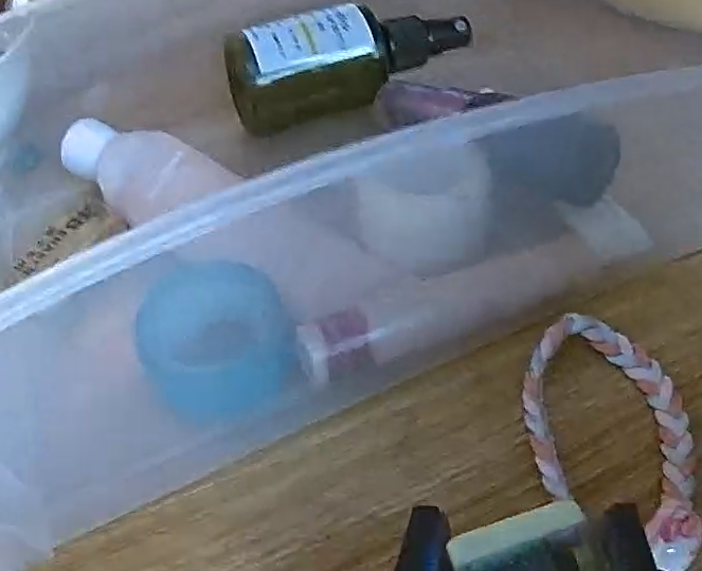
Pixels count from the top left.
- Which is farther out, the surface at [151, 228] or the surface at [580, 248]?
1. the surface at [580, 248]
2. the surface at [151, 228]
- 1
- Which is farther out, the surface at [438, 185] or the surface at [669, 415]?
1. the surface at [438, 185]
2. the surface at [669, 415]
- 2
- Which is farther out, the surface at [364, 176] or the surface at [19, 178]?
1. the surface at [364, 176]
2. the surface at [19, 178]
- 2
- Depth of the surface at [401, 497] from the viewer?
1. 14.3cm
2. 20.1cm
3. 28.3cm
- 1
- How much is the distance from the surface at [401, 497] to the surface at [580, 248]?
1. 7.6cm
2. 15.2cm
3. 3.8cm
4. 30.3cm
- 1
